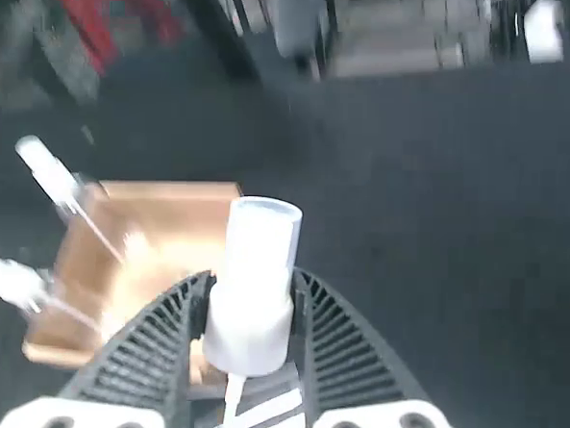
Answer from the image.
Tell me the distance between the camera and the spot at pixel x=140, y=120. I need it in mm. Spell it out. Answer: five hundred eight millimetres
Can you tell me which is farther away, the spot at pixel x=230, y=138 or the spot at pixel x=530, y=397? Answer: the spot at pixel x=230, y=138
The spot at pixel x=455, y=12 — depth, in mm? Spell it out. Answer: one thousand two hundred seventy-eight millimetres
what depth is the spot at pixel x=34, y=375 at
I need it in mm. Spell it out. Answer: three hundred ninety-one millimetres
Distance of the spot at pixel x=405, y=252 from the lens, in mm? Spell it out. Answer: three hundred fifty-seven millimetres
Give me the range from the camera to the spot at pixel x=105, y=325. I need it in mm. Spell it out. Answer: three hundred ninety-one millimetres
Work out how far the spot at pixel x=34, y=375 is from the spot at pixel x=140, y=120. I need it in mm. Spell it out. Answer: two hundred eighty-eight millimetres
